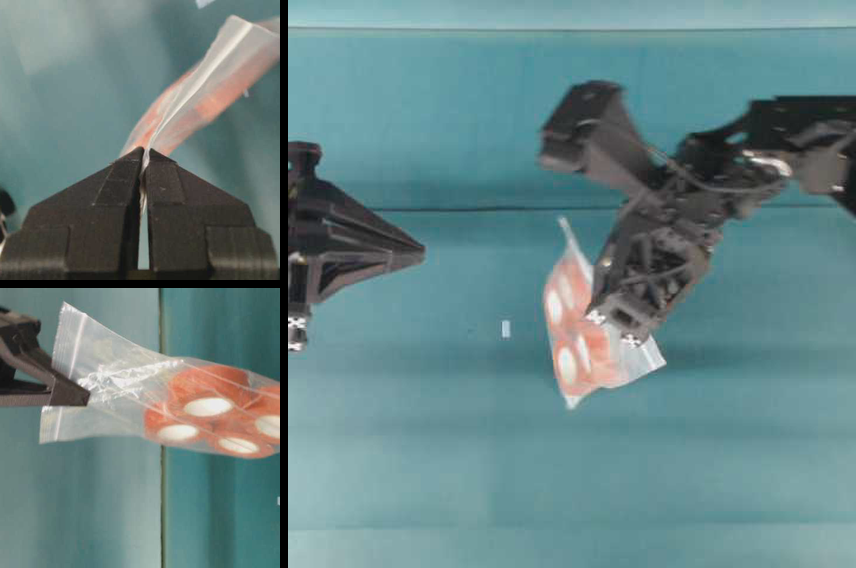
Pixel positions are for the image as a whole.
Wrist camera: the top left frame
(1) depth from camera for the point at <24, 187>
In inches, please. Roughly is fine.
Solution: The camera is 17 in from the point at <24, 187>.
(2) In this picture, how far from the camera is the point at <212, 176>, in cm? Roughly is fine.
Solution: Its depth is about 35 cm.
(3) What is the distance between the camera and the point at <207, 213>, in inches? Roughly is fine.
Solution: The depth is 3 in.
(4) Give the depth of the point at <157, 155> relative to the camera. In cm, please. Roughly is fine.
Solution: Depth: 14 cm.
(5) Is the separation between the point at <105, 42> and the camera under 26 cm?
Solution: No.
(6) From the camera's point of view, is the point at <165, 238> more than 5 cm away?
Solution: Yes.
